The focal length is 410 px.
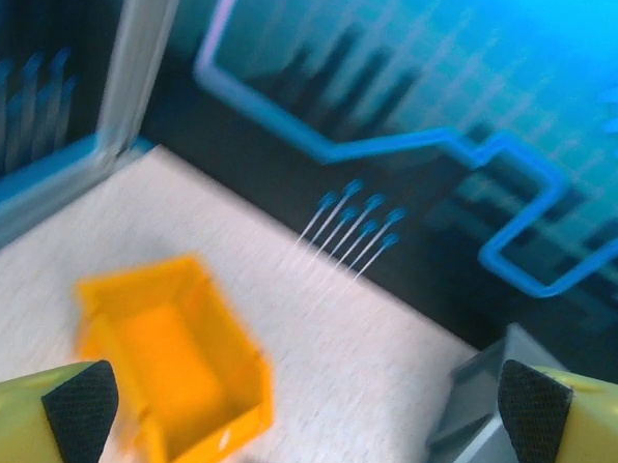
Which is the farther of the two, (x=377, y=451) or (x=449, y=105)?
(x=449, y=105)

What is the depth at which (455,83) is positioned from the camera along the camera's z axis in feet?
1.596

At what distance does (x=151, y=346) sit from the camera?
397 millimetres

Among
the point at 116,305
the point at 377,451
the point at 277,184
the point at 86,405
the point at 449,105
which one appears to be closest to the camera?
the point at 86,405

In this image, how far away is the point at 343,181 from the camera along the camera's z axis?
58.4 cm

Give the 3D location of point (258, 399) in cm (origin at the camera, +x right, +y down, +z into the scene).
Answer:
(-4.6, 15.5, 36.9)

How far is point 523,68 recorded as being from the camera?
1.516 feet

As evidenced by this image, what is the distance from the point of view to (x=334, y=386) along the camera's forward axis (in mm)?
475

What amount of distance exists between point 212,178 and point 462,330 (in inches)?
18.77

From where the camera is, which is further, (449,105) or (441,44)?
(449,105)

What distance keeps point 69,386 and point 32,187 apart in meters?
0.488

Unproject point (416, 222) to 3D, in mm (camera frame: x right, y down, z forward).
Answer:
(155, -13, 588)

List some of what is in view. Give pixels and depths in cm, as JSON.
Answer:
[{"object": "yellow container", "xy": [173, 362], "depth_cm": 39.7}]

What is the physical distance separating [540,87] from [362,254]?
0.320m

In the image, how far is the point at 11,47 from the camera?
0.372 m

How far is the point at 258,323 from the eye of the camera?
485 millimetres

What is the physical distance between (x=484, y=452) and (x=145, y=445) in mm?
425

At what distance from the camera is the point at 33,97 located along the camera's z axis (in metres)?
0.431
